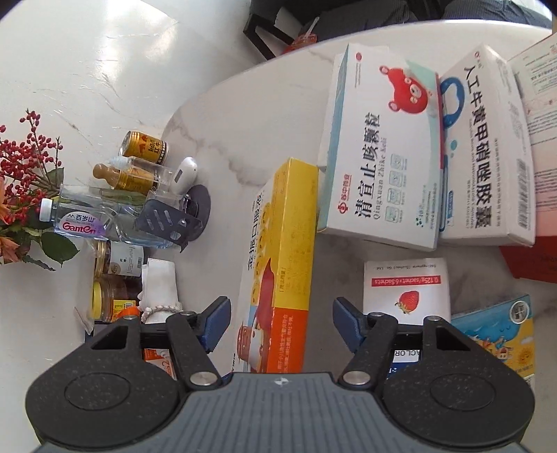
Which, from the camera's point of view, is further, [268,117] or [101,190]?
[101,190]

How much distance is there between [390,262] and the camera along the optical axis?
6.39 inches

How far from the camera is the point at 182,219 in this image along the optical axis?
327mm

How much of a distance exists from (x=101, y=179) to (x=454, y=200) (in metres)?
0.55

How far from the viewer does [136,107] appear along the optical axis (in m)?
0.45

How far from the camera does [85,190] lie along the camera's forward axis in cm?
37.8

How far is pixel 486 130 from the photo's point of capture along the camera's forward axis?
4.02 inches

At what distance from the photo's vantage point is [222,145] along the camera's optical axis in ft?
1.18

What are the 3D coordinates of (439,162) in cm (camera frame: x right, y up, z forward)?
(10.3, 5.1, 14.1)

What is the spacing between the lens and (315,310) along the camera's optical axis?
9.16 inches

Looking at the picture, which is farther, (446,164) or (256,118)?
(256,118)

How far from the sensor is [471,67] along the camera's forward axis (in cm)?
10.5

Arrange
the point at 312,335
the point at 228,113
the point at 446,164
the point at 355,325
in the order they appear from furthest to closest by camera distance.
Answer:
the point at 228,113 > the point at 312,335 > the point at 446,164 > the point at 355,325

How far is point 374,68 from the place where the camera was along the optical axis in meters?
0.14

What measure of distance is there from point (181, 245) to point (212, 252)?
5.7 cm

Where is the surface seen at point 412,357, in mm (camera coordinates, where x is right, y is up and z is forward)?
(75, -66, 125)

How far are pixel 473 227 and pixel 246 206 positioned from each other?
0.24 meters

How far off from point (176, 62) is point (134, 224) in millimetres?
463

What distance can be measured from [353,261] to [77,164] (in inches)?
20.18

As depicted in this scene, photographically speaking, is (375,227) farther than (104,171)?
No

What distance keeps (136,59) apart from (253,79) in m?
0.34

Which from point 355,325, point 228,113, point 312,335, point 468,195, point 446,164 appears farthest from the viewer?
point 228,113

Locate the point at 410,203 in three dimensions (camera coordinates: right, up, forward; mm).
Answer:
(76, 22, 139)
